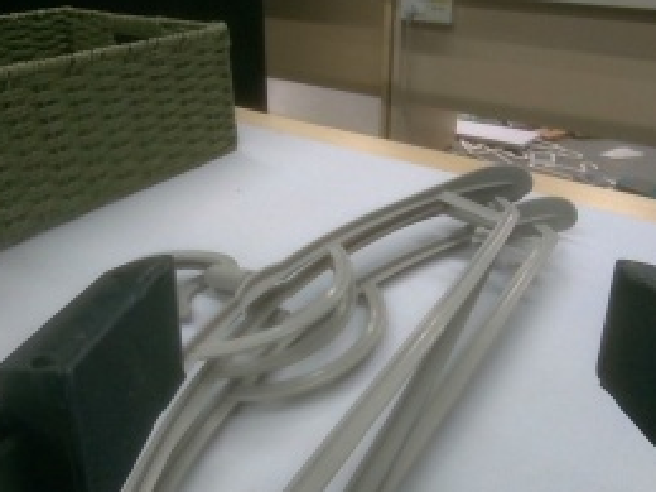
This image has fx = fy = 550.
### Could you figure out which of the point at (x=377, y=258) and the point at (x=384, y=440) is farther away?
point at (x=377, y=258)

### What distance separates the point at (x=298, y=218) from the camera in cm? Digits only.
43.3

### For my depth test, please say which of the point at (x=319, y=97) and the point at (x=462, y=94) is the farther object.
point at (x=319, y=97)

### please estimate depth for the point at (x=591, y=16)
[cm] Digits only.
142.8

